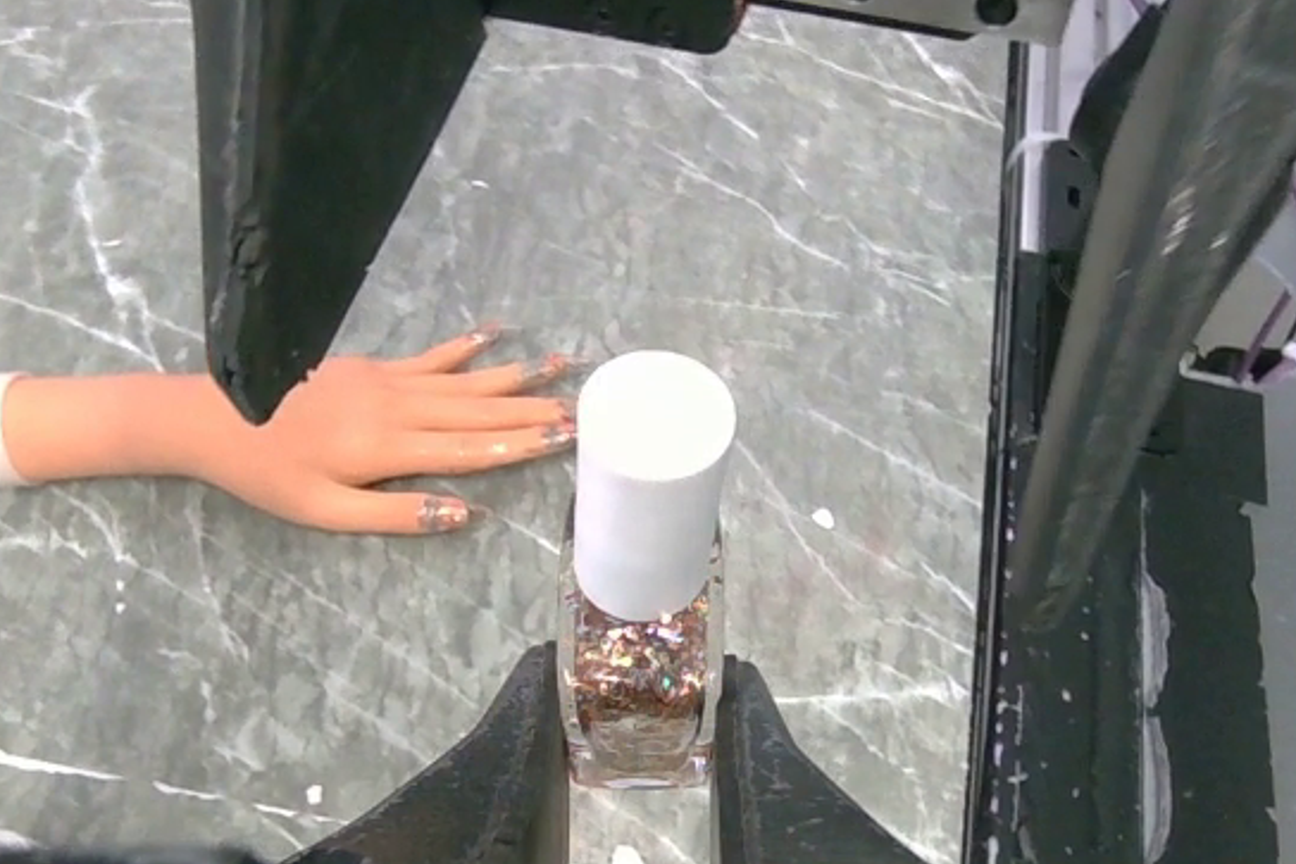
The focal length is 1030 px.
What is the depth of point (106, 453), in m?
0.431
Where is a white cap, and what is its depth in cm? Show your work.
Location: (656, 415)
Endpoints: (577, 483), (720, 487)
Apparent span = √((720 − 577)² + (487 − 483)²) = 143 px
True span ≈ 1.4 cm
Depth = focal length × true span ÷ apparent span = 1030 × 1.4 ÷ 143 = 10.1 cm
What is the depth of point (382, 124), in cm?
13.2
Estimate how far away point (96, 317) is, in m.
0.497
